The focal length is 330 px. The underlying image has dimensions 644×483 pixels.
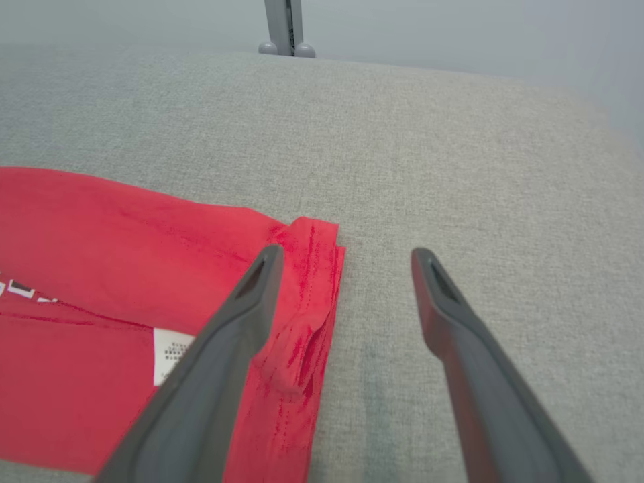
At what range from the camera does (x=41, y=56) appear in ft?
1.23

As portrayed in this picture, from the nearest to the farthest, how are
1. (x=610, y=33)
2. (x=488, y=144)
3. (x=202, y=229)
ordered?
(x=202, y=229) < (x=488, y=144) < (x=610, y=33)

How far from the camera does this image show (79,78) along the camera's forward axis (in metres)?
0.33

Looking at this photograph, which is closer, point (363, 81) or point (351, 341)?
point (351, 341)

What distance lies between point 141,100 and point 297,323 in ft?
0.84

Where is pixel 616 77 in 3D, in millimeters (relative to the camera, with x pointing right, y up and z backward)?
(523, 293, -521)

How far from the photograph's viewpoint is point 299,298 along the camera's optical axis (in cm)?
17.6

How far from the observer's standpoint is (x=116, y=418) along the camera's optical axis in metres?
0.16

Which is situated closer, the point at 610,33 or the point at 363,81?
the point at 363,81

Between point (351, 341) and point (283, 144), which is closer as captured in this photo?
point (351, 341)

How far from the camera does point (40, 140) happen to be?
27.0cm

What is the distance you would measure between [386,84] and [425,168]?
12.9 cm

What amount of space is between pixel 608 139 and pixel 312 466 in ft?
1.18

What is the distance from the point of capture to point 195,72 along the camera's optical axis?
33.4 cm

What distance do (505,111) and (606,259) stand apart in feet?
0.55

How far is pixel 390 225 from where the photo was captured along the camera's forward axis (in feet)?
0.71

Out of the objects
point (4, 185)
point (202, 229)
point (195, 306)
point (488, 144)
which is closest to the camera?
point (195, 306)

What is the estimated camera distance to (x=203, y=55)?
1.203ft

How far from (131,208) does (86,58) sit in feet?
0.90

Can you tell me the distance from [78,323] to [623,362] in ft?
0.97

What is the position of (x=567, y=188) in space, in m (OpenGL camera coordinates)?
(0.189, 0.041, -0.236)

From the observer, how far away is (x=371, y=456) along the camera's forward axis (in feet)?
0.49

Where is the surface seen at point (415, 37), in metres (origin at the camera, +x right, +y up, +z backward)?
(0.164, 0.362, -0.559)
